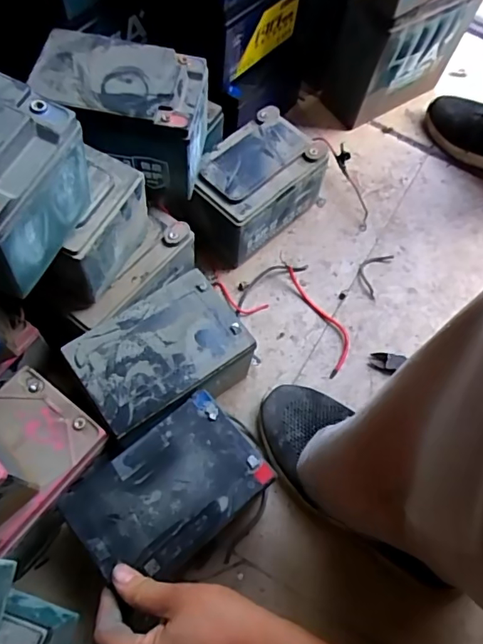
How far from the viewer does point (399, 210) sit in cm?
66.1

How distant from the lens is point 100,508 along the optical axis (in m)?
0.39

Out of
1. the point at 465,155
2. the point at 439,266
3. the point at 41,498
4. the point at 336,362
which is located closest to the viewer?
the point at 41,498

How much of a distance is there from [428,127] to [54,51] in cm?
51.9

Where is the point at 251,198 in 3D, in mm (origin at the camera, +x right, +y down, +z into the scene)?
(11, -132, 532)

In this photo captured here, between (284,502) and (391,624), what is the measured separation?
143 mm

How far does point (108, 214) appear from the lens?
402 millimetres

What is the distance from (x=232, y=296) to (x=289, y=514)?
245mm

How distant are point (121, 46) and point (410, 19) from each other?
34.3 cm

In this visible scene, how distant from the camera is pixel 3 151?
28.5 cm

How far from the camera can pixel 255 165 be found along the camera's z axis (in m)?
0.54

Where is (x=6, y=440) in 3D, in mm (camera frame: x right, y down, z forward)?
(-191, 96, 403)

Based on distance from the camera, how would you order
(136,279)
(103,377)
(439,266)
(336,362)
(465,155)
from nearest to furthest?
(103,377) < (136,279) < (336,362) < (439,266) < (465,155)

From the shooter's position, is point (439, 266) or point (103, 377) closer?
point (103, 377)

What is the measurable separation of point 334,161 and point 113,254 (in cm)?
37.1

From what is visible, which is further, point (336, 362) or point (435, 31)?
point (435, 31)

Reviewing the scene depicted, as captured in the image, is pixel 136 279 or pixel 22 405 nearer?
pixel 22 405

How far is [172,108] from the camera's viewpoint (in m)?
0.44

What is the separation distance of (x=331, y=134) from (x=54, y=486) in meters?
0.58

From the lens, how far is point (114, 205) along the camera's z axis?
0.41 meters

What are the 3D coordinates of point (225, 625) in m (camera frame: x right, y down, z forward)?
(-0.010, 0.189, 0.307)

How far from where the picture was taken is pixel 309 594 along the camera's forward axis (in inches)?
18.20

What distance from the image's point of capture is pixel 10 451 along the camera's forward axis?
39.9 cm
